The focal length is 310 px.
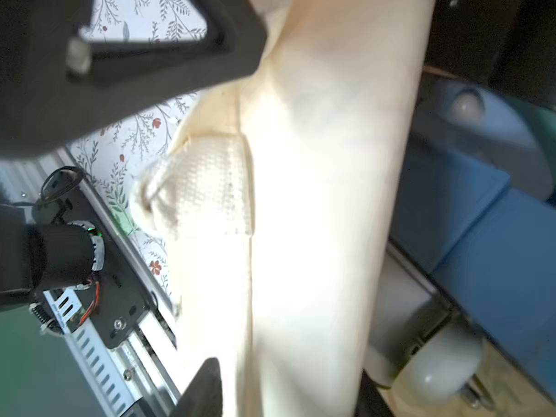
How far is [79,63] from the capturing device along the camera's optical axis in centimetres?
6.2

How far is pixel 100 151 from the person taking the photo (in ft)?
1.189

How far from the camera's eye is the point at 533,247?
0.350 ft

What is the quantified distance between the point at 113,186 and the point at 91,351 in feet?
0.567

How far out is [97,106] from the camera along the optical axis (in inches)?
2.69

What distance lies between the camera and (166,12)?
13.43 inches

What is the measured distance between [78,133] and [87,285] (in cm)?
33.2

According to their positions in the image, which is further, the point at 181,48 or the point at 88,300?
the point at 88,300

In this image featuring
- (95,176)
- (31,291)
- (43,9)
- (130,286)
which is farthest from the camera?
(95,176)

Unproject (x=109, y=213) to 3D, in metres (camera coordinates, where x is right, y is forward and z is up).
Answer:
(-0.192, 0.353, -0.005)

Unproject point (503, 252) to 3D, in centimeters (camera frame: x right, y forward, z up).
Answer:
(8.1, 10.9, -1.4)

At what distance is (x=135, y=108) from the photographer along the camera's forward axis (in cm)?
7.9

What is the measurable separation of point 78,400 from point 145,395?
3.89 inches

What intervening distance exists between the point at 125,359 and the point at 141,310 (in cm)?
5.8

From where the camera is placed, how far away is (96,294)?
333mm

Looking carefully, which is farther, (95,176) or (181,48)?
(95,176)

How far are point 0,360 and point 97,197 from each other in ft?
0.810

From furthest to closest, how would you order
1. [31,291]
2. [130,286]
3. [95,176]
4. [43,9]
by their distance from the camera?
[95,176]
[130,286]
[31,291]
[43,9]

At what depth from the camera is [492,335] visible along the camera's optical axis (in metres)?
0.108

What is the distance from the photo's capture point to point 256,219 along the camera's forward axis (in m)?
0.103

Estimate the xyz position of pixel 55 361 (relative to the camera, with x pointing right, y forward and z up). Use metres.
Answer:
(-0.262, 0.367, -0.168)

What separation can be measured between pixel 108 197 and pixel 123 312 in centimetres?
12.1
